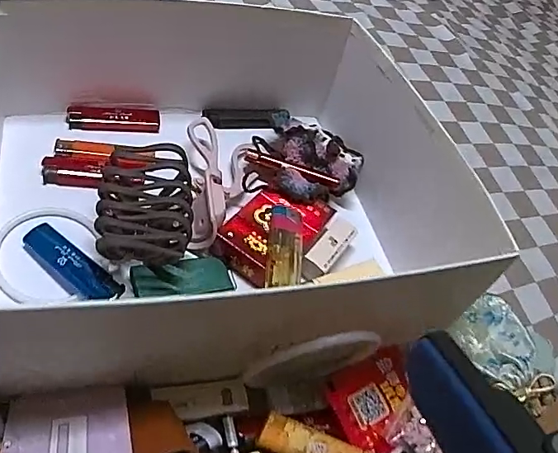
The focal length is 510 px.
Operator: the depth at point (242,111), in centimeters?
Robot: Roughly 46.0 centimeters from the viewpoint.
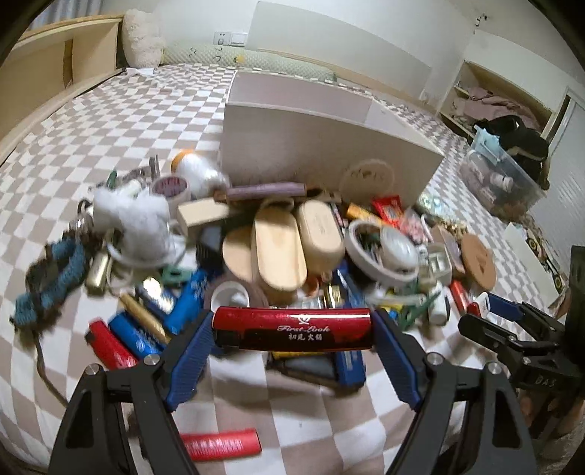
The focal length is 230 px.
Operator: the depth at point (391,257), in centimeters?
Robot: Roughly 20.5 centimeters from the viewpoint.
